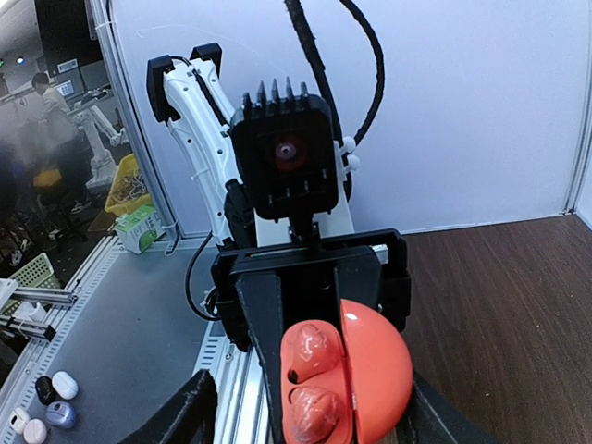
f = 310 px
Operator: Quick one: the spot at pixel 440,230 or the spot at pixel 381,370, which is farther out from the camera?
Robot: The spot at pixel 440,230
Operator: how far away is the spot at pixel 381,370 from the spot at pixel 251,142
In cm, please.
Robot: Roughly 8.2 centimeters
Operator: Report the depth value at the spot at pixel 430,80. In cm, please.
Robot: Roughly 50.7 centimeters
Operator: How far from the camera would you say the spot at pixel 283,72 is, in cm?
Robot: Roughly 52.0 centimeters
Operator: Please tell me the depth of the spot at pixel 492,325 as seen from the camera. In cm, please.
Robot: Roughly 40.3 centimeters
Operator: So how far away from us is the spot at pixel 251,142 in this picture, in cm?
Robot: Roughly 10.5 centimeters
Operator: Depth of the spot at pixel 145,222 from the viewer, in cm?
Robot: Roughly 70.9 centimeters
